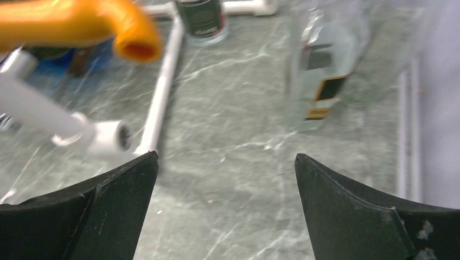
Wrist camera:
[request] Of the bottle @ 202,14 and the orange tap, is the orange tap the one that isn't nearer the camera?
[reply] no
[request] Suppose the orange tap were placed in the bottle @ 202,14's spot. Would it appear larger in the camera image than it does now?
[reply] no
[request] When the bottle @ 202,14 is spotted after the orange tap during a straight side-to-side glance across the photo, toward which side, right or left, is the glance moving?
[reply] right
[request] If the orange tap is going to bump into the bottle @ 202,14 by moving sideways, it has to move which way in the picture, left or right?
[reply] right
